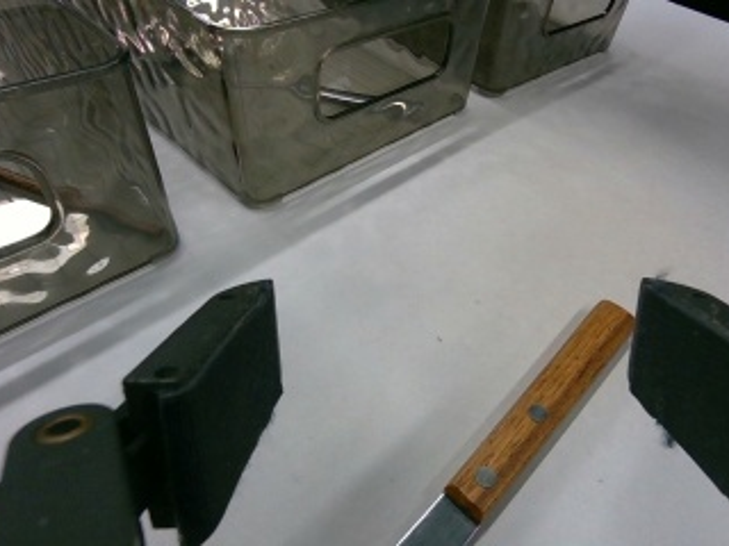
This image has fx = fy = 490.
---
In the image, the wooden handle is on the right.
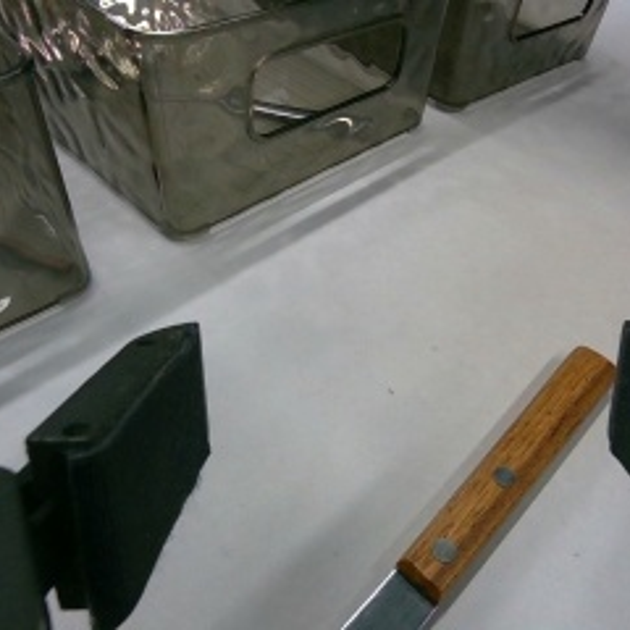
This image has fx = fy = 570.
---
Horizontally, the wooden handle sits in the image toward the right.
